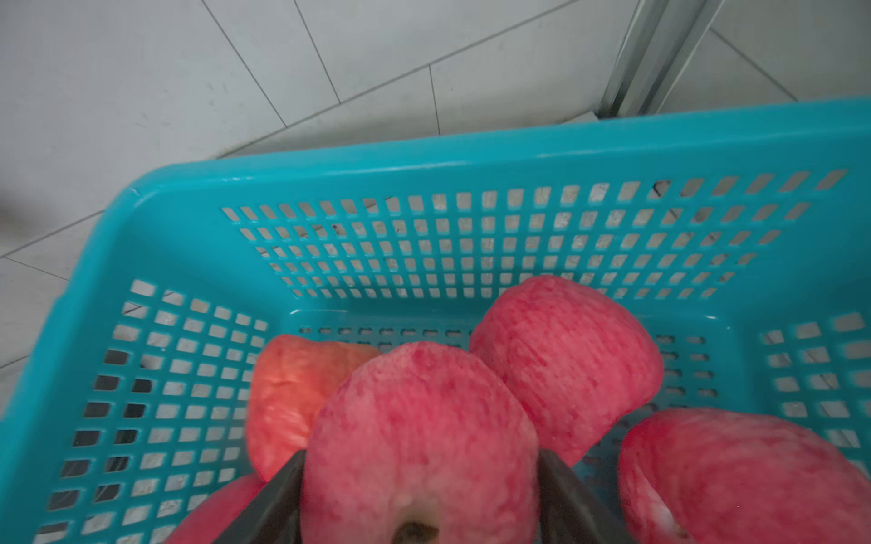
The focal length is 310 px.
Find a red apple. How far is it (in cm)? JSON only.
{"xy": [422, 456], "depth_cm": 7.2}
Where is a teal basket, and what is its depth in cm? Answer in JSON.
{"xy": [706, 216], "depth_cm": 13.3}
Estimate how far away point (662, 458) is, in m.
0.118
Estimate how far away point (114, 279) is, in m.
0.140
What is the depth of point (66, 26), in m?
0.128
